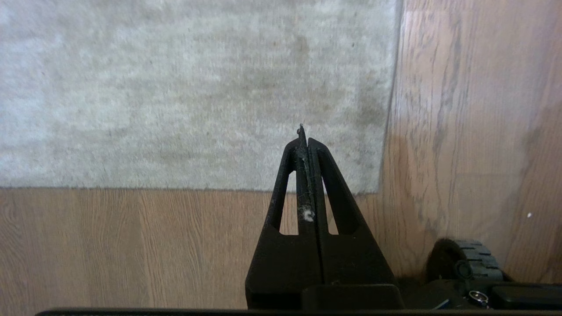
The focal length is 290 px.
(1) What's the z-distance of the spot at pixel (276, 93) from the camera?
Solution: From where the picture was taken, the spot at pixel (276, 93) is about 524 mm away.
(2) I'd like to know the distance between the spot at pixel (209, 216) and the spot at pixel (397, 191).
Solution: The distance from the spot at pixel (209, 216) to the spot at pixel (397, 191) is 381 mm.
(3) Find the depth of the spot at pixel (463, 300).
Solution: The spot at pixel (463, 300) has a depth from the camera of 375 mm.
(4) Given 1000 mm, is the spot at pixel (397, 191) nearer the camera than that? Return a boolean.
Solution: true
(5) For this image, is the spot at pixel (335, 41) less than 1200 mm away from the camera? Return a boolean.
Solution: true
